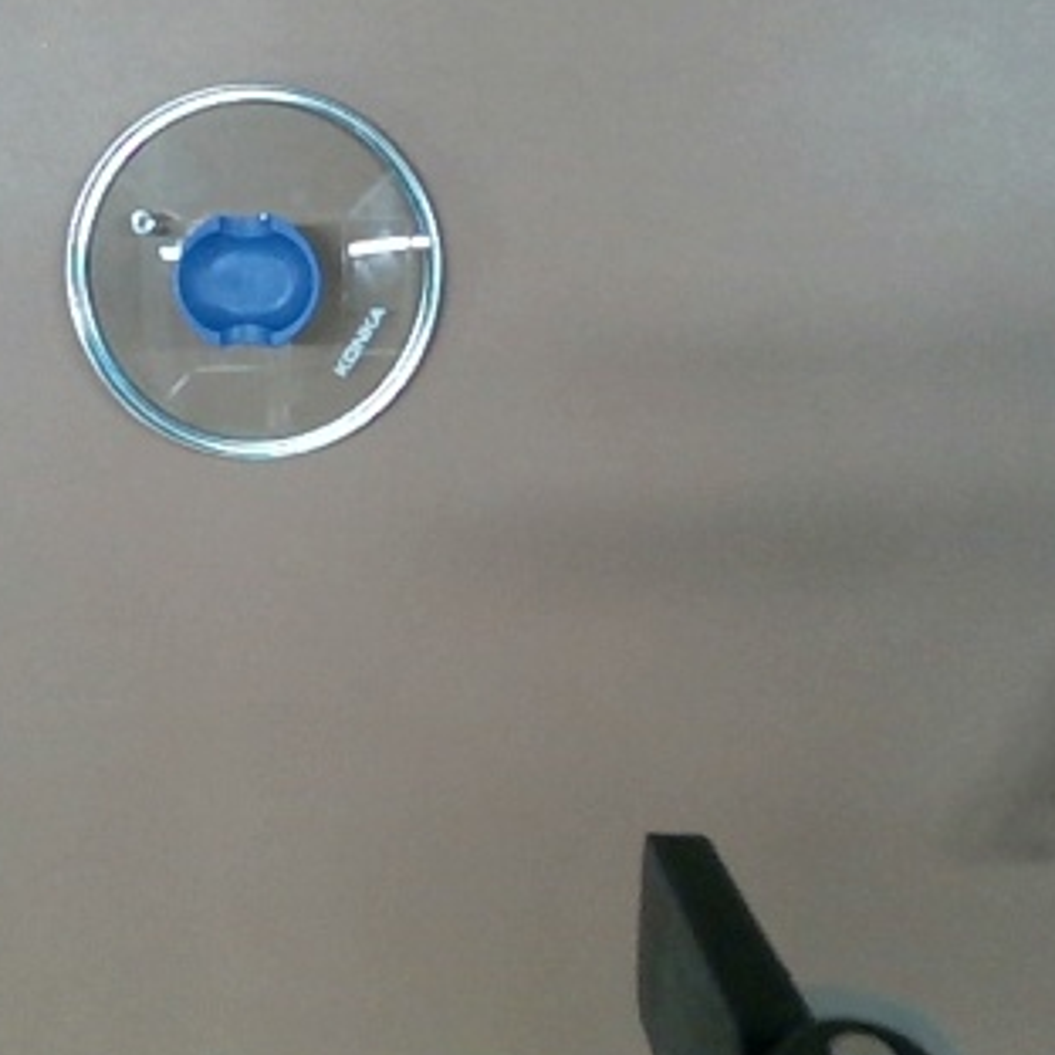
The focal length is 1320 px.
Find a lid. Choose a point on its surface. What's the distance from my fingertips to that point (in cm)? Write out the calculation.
Where the fingertips would meet: pixel (256, 909), depth ≈ 16.4 cm
Lid: pixel (255, 238), depth ≈ 56.0 cm
Ahead = object depth − fingertip depth = 56.0 − 16.4 = 39.6 cm
Right of the fingertips ≈ -2.5 cm
Down from the fingertips ≈ -13.7 cm
Straight-line distance = √(ahead² + right² + down²) = √(39.6² + (-2.5)² + (-13.7)²) = 42.0 cm
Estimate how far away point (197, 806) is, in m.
0.652
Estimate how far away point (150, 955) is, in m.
0.665
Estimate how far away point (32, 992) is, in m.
0.670
